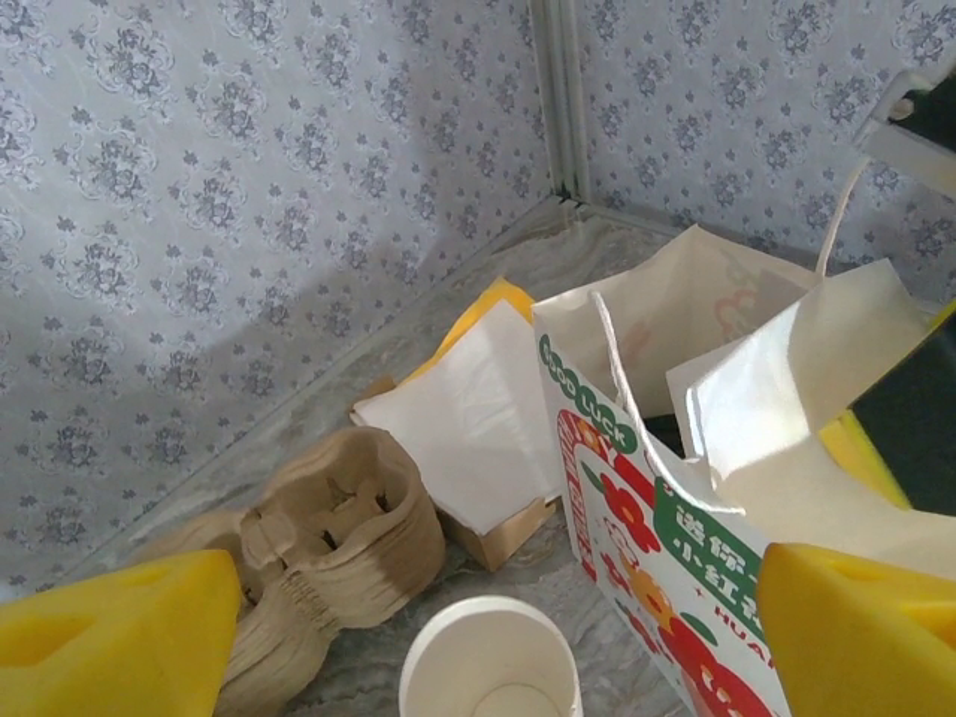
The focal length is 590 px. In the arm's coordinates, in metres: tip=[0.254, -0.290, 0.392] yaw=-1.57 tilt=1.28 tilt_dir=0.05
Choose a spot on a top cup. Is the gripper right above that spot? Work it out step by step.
Top cup: at (492, 663)
Spot straight below the gripper: below the picture
Gap right in the picture ≈ -0.051 m
Gap up in the picture ≈ 0.091 m
Picture right, in the arm's axes = (cos(yaw), sin(yaw)) = (cos(-1.57), sin(-1.57)) = (0.001, -1.000)
Picture up, in the arm's axes = (-sin(yaw), cos(yaw)) = (1.000, 0.001)
Move = gap right × picture right + gap up × picture up = -0.051 × (0.001, -1.000) + 0.091 × (1.000, 0.001) = (0.091, 0.051) m
Target = tip + move = (0.254, -0.290) + (0.091, 0.051) = (0.345, -0.239) m
Length of the move = √(0.091² + 0.051²) = 0.104 m
Lined up (within 0.02 m)? 0.104 ≥ 0.02, so no
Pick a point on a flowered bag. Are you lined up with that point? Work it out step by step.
Flowered bag: at (657, 523)
Spot straight below the gripper: below the picture
Gap right in the picture ≈ 0.048 m
Gap up in the picture ≈ 0.104 m
Picture right, in the arm's axes = (cos(yaw), sin(yaw)) = (cos(-1.57), sin(-1.57)) = (0.001, -1.000)
Picture up, in the arm's axes = (-sin(yaw), cos(yaw)) = (1.000, 0.001)
Move = gap right × picture right + gap up × picture up = 0.048 × (0.001, -1.000) + 0.104 × (1.000, 0.001) = (0.104, -0.048) m
Target = tip + move = (0.254, -0.290) + (0.104, -0.048) = (0.358, -0.338) m
Length of the move = √(0.104² + (-0.048)²) = 0.115 m
Lined up (within 0.02 m)? 0.115 ≥ 0.02, so no
